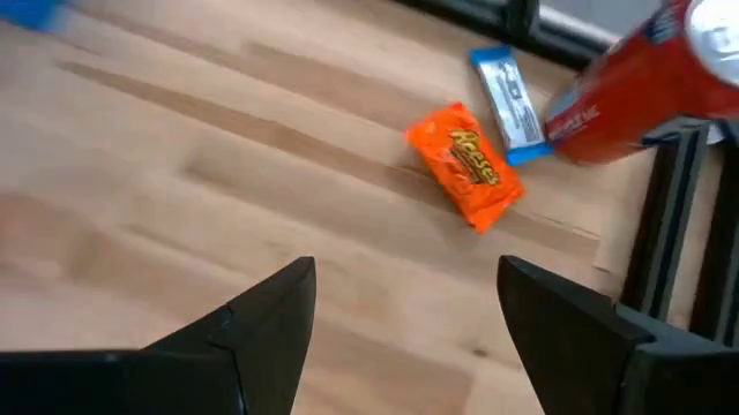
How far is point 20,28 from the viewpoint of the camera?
0.269m

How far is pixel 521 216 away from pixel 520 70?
0.113m

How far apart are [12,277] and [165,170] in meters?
0.119

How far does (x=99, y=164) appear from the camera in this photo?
261 mm

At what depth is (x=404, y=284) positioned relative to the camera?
26.5cm

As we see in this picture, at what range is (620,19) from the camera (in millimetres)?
300

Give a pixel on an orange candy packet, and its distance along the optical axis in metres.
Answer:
[468,167], 0.263 metres

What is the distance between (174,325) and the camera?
250mm

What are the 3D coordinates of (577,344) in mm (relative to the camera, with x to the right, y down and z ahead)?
(38, 26, 71)

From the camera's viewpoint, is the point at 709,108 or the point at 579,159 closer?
the point at 709,108

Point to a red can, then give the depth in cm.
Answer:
(641, 81), 19.3 cm

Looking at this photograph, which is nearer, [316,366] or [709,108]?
[709,108]

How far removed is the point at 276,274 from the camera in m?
0.089

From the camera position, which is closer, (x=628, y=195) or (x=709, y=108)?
(x=709, y=108)

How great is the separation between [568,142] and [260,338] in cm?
25.8

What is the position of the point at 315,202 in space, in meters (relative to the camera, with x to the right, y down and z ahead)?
(-0.044, -0.004, 0.268)

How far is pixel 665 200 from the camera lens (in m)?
0.273

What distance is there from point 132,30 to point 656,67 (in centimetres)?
33.8

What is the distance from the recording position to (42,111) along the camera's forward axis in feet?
0.863

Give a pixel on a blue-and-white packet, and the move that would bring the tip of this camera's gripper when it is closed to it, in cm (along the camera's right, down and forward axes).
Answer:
[505,89], offset (8.5, -10.7, 17.0)
